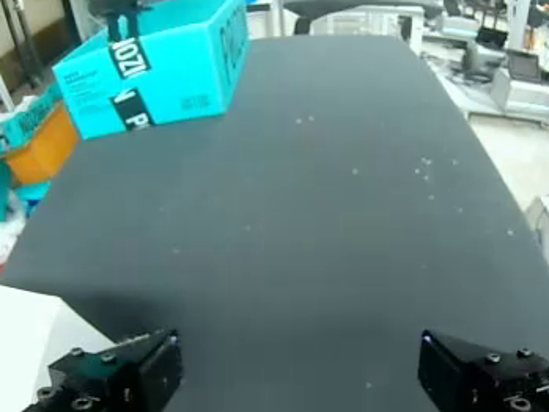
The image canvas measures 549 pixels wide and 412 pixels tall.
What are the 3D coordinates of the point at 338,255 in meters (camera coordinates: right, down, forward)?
(0.061, 0.047, 0.310)

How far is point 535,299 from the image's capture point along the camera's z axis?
9.42 inches

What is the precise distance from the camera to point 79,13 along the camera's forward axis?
2.883m

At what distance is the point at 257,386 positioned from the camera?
0.765 ft

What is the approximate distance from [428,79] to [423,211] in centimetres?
36.8

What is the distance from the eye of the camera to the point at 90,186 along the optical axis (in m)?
0.444

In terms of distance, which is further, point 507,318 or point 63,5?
point 63,5

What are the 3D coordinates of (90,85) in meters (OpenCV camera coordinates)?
(-0.307, -0.201, 0.466)

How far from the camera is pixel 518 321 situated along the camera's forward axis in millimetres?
229

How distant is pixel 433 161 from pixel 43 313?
42.8cm

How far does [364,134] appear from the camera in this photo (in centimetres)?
44.3

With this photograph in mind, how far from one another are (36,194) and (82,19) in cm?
282.5

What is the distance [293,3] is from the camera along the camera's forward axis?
123.5 cm

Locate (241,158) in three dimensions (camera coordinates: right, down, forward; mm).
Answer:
(-44, -63, 435)

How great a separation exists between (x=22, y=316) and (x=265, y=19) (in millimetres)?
1506

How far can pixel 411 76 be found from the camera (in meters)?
0.574

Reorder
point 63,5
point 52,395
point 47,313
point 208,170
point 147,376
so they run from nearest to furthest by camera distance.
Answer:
1. point 52,395
2. point 147,376
3. point 47,313
4. point 208,170
5. point 63,5

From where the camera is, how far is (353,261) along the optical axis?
304mm

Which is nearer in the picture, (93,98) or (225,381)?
(225,381)

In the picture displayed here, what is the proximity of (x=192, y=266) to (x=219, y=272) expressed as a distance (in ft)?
0.099

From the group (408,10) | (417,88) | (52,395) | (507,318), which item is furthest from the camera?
(408,10)

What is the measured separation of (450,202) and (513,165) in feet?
4.966

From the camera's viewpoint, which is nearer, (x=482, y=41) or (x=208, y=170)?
(x=208, y=170)
